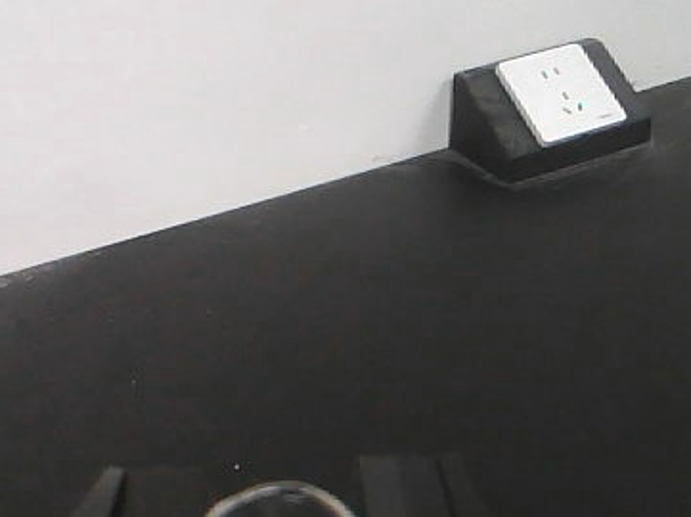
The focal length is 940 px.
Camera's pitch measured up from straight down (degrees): 58
